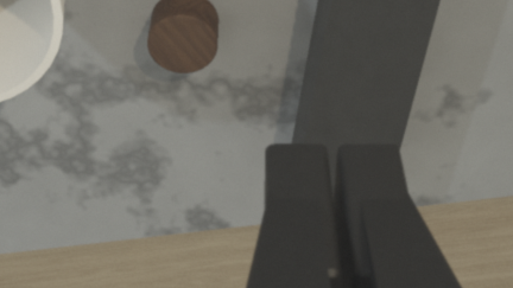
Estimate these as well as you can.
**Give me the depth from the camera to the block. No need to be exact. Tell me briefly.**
39 centimeters or so.

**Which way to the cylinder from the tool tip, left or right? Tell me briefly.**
It's left for the cylinder.

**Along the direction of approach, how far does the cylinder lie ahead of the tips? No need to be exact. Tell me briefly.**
Looks like 26 centimeters.

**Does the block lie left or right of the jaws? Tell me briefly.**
Right, that's it.

